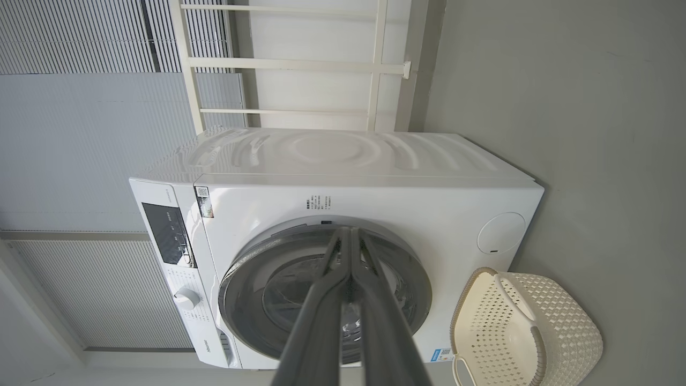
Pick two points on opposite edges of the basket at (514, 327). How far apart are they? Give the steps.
Physical size ≈ 29.1 cm
Opposite edges: (450, 327), (596, 327)
Apparent size = 596 − 450 = 146 px
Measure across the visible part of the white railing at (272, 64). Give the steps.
Physical size ≈ 90.8 cm
Opposite edges: (181, 67), (410, 62)
Apparent size = √((410 − 181)² + (67 − 62)²) = 229 px
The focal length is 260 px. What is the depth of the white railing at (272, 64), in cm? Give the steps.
Depth = focal length × physical size ÷ apparent size = 260 × 90.8 ÷ 229 = 103.1 cm
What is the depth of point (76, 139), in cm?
126.2
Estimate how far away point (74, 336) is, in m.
1.875
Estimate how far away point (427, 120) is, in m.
1.122
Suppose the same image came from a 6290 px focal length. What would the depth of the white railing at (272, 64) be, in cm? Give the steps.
Depth = focal length × physical size ÷ apparent size = 6290 × 90.8 ÷ 229 = 2494.0 cm
